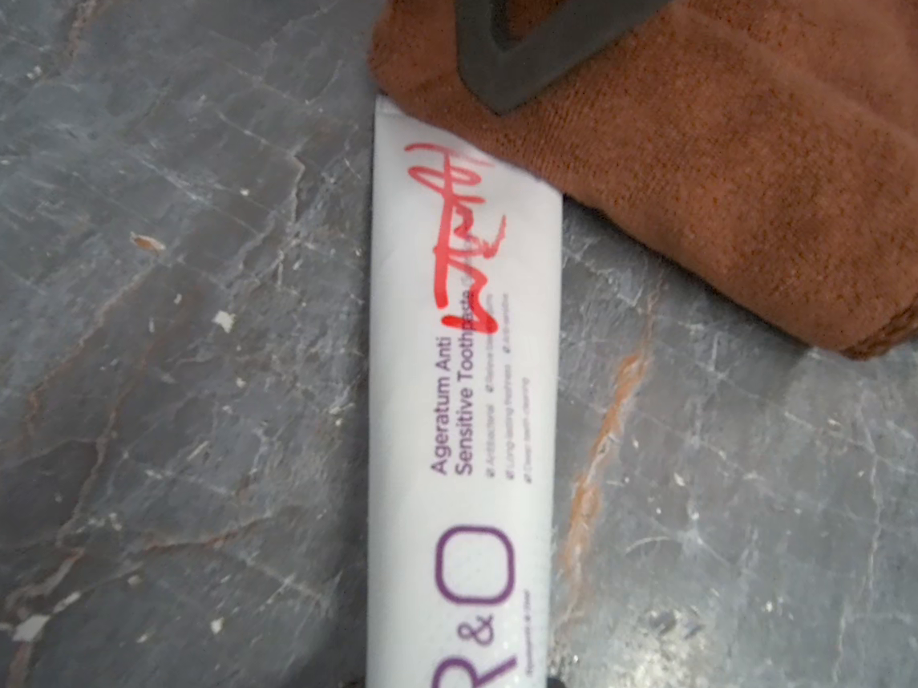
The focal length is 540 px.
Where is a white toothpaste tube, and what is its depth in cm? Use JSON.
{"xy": [467, 217], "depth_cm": 11.7}
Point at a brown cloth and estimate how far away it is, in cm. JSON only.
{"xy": [772, 130], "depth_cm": 11.2}
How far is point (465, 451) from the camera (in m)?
0.094
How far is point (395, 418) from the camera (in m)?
0.099
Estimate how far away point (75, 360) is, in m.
0.109
